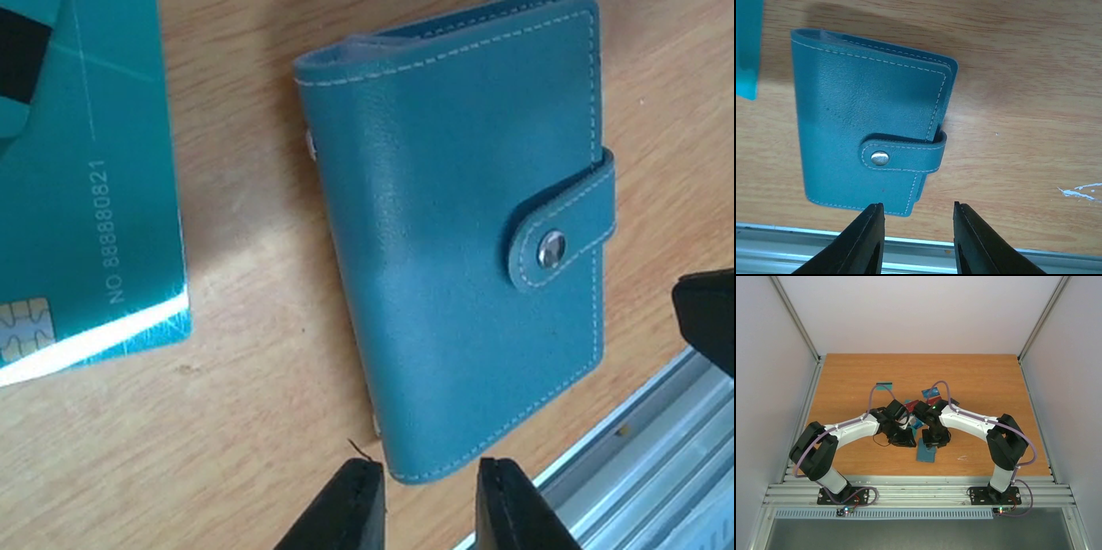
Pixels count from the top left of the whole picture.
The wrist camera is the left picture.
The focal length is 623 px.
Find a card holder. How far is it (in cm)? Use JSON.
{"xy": [463, 228], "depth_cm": 13.4}
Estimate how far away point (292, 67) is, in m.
0.111
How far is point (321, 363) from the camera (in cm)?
14.9
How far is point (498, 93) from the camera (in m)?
0.129
